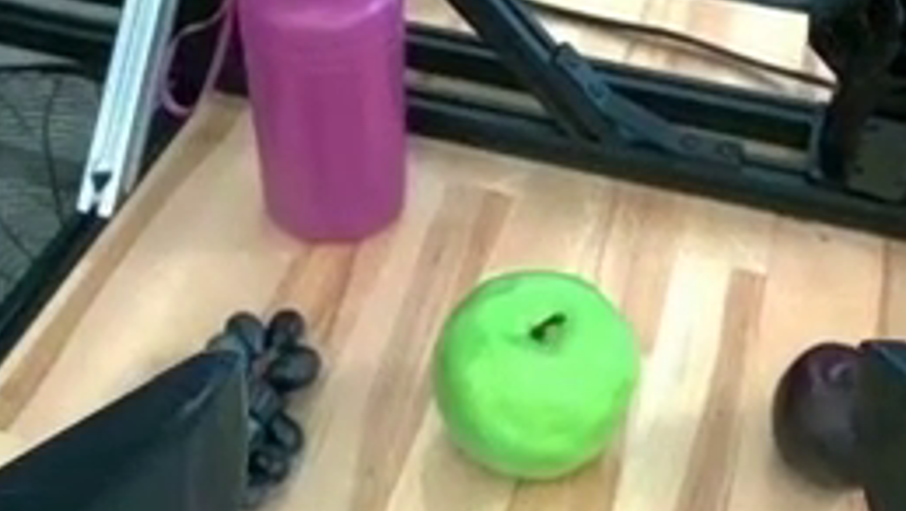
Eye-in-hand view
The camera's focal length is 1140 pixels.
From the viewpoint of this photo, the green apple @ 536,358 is 42.8 centimeters away.
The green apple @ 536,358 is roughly 7.8 centimeters across.
